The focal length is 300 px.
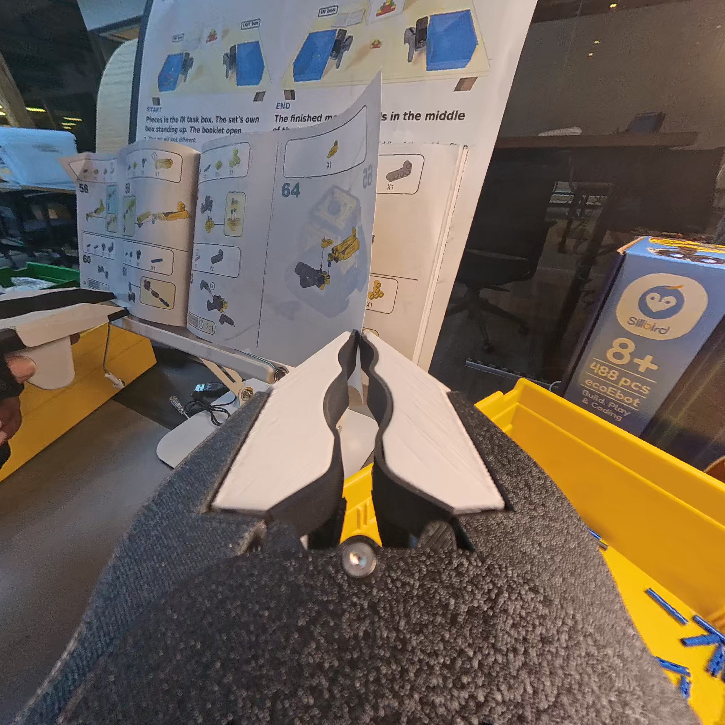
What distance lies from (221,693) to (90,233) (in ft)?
1.149

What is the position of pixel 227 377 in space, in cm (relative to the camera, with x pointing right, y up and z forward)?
(-16.4, -1.8, 37.1)

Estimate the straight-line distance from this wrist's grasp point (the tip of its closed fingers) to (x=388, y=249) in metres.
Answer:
0.049

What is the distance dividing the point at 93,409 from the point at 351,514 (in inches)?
15.66

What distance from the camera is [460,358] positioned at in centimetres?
175.3

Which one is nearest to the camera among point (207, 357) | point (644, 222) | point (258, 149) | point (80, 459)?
point (258, 149)

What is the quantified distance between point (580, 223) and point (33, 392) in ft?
9.974

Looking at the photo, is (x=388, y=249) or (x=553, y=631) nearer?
(x=553, y=631)

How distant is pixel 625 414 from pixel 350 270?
251 millimetres

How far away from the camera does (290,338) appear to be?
18.0 centimetres

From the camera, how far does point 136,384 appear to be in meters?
0.449

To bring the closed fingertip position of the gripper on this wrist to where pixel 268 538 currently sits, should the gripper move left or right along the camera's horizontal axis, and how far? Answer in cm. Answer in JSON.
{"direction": "left", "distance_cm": 1.8}

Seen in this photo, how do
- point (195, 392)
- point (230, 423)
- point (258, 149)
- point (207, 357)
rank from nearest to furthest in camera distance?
point (230, 423) < point (258, 149) < point (207, 357) < point (195, 392)

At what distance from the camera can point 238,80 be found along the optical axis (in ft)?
0.661

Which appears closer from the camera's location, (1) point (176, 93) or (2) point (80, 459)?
(1) point (176, 93)

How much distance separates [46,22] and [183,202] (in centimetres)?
708.1

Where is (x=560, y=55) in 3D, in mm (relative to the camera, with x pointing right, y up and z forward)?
(1572, 2433, 2409)

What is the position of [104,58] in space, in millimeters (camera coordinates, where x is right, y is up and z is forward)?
(-3589, 4229, 4229)

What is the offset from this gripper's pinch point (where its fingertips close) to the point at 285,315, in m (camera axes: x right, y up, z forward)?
(-0.046, 0.014, 0.027)

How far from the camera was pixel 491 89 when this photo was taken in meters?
0.140

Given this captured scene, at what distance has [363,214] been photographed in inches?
5.59

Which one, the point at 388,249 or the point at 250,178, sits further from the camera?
the point at 250,178

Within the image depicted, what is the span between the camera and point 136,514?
0.937 ft

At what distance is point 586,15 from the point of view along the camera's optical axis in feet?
7.469

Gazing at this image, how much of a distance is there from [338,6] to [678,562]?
423 millimetres

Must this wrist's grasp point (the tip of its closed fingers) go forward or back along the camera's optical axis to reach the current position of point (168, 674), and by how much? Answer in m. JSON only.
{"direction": "back", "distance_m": 0.113}

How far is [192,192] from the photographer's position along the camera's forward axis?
0.219m
